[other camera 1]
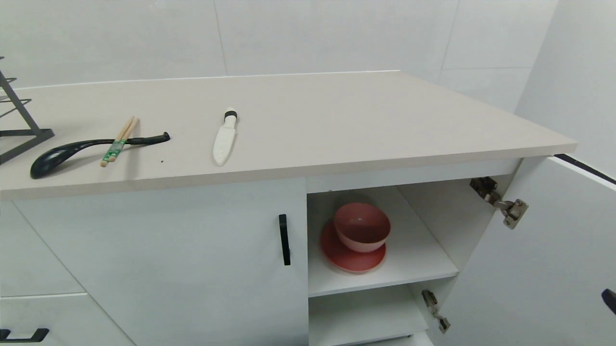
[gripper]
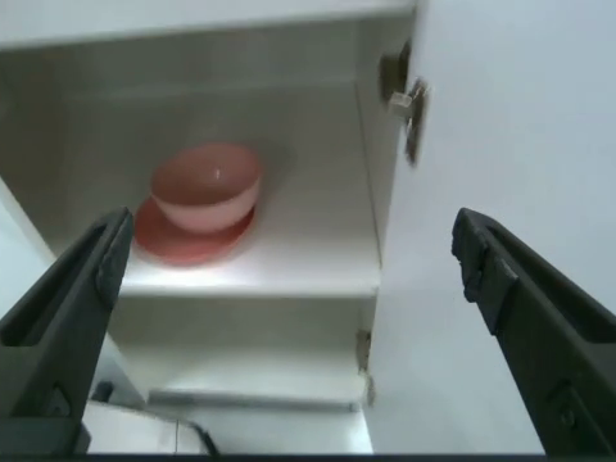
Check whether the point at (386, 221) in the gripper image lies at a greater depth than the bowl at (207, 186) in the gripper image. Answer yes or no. No
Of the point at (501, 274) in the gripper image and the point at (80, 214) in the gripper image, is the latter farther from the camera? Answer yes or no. Yes
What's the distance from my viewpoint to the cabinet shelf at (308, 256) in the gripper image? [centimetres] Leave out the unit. 50.1
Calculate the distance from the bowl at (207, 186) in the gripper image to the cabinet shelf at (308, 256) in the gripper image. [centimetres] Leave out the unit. 17.6
